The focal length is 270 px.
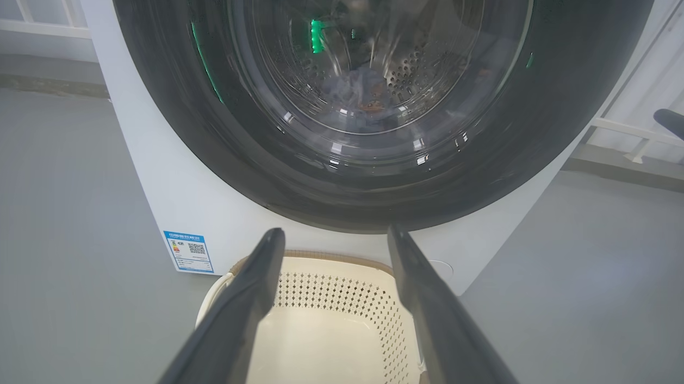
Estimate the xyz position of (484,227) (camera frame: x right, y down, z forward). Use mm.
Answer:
(231, 57, 424)

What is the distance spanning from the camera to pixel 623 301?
24.61 inches

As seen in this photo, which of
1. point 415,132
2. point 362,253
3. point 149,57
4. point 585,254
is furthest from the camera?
point 585,254

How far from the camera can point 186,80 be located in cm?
25.8

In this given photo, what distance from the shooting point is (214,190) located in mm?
374

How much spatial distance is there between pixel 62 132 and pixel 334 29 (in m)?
0.911

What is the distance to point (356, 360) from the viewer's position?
1.471 ft

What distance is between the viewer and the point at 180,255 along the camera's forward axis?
46.5cm

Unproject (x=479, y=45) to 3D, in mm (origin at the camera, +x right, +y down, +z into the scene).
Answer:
(153, -163, 283)

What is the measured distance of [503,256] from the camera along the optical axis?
2.280 feet

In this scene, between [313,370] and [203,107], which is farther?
[313,370]

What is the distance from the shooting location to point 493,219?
41.4 centimetres

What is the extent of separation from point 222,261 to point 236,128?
283 millimetres

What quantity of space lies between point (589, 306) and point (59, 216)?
1229 millimetres

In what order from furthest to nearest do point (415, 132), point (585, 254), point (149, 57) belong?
point (585, 254) → point (415, 132) → point (149, 57)

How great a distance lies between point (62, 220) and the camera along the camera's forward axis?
542mm

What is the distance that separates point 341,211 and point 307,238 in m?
0.112

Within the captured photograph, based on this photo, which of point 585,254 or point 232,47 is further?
point 585,254

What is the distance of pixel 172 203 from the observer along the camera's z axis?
39.1 centimetres

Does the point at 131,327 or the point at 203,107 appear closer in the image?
the point at 203,107

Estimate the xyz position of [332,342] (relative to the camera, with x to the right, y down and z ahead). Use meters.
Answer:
(-0.016, 0.265, 0.466)

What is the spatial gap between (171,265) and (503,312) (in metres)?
0.696

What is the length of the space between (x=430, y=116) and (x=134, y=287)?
58.4 cm
